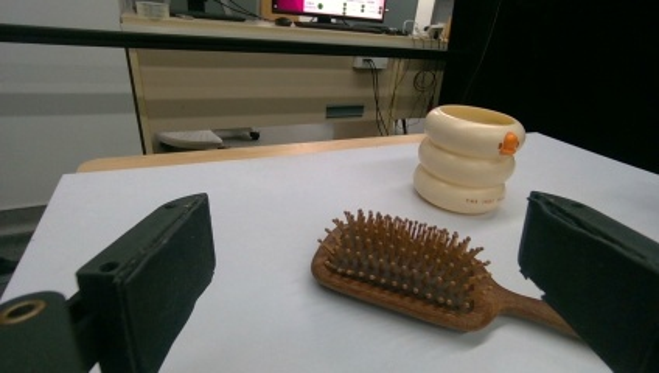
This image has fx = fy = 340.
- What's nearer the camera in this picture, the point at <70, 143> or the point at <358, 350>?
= point at <358, 350>
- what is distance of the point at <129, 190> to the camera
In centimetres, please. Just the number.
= 35.0
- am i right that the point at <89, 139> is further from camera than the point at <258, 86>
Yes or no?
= no
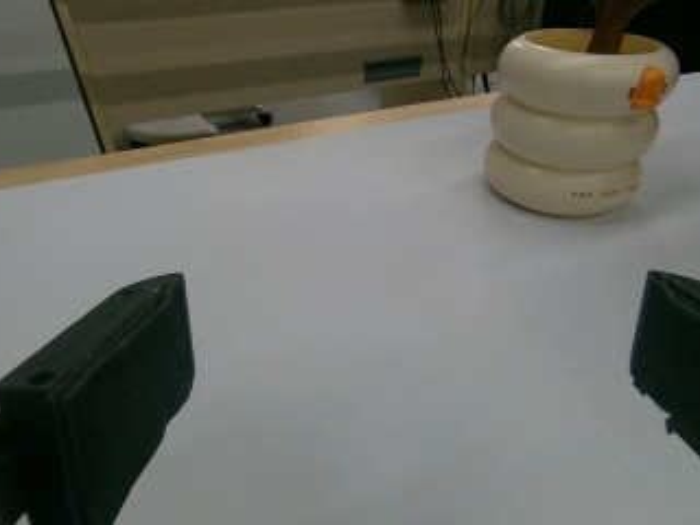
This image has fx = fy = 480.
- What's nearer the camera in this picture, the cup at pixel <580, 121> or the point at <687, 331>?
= point at <687, 331>
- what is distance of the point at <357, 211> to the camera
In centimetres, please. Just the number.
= 31.8
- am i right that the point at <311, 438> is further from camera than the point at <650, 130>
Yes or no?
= no
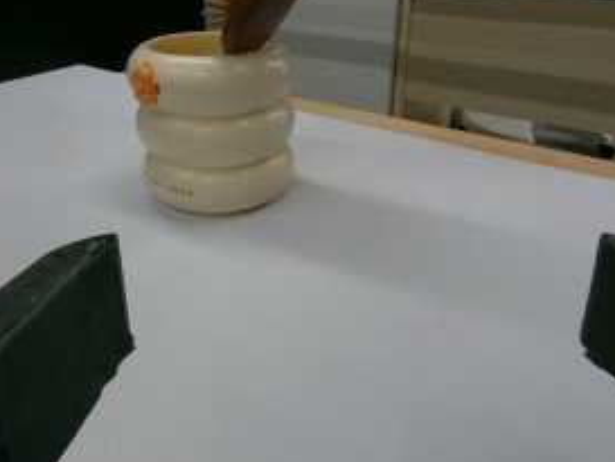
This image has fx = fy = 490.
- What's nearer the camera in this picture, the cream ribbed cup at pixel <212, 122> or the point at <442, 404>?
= point at <442, 404>
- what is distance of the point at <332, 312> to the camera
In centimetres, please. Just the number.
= 23.7
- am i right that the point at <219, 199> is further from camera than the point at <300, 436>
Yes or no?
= yes
